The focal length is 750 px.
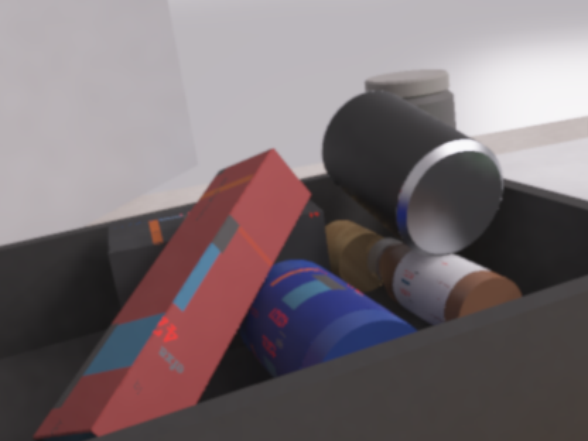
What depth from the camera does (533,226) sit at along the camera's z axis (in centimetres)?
45.9

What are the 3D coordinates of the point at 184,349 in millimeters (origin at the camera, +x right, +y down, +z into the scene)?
(-50, 60, 349)

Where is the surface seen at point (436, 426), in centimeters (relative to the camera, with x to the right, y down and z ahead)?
(5.6, 8.2, 29.3)

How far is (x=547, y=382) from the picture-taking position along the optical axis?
1.019 feet

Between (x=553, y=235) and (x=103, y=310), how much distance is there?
30.4 cm

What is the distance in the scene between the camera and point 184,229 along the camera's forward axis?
0.417 m

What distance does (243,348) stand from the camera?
47.1 centimetres

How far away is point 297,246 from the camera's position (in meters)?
0.466

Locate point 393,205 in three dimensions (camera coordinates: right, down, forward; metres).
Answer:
(0.057, -0.008, 0.426)

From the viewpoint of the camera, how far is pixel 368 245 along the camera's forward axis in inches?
20.58

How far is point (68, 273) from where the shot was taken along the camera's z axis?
51.5cm

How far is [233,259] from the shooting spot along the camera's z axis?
386 mm

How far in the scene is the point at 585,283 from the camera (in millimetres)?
315
